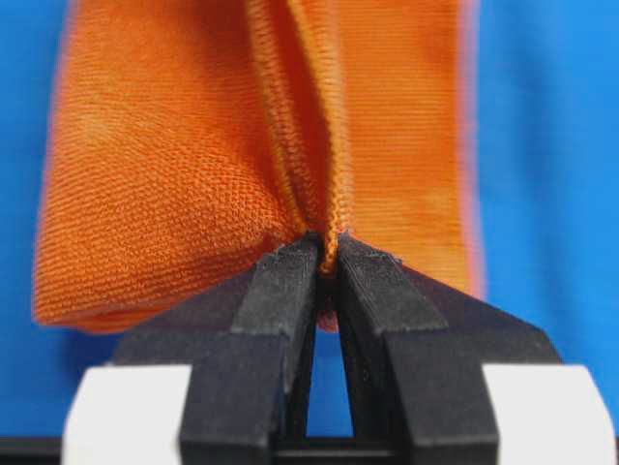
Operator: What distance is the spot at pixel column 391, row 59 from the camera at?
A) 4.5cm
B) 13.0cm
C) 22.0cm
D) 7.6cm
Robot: C)
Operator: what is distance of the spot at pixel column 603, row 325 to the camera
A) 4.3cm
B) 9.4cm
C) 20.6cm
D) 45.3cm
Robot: C)
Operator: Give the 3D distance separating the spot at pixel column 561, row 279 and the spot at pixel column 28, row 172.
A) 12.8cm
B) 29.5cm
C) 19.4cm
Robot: C)
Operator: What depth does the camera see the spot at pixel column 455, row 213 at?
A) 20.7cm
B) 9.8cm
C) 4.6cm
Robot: A)
